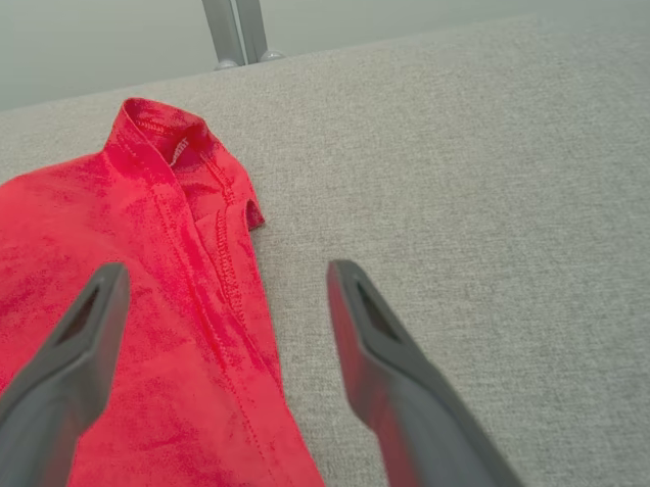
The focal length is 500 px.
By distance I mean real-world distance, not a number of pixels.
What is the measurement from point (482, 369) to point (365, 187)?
115 millimetres

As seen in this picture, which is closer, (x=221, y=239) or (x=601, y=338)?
(x=601, y=338)

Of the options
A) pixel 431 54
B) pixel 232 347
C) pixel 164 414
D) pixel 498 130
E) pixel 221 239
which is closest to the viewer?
pixel 164 414

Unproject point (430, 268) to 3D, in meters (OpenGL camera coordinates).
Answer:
(0.047, -0.011, -0.246)

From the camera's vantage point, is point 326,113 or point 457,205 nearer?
point 457,205

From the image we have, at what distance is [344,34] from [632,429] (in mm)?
617

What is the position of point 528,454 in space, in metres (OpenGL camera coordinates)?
(0.068, -0.072, -0.192)

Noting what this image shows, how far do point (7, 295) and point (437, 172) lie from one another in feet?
0.742

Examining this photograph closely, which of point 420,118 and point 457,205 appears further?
point 420,118

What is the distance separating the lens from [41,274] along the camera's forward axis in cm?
20.2

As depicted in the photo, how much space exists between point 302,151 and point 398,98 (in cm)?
8.0

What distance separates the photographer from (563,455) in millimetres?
191

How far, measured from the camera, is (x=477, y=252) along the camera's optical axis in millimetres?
251

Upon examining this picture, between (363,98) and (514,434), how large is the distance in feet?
0.763

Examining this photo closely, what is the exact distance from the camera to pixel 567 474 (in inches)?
7.38

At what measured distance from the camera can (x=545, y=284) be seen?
0.779 ft

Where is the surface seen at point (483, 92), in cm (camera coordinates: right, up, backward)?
(9.7, 9.5, -34.4)

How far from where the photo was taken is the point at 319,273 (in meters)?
0.247

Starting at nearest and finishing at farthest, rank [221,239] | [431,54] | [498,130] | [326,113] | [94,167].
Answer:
[221,239] < [94,167] < [498,130] < [326,113] < [431,54]

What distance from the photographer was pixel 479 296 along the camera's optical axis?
0.235m

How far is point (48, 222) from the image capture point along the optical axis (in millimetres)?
209

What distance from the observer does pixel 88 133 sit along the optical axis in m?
0.365

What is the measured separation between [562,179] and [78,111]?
0.357m
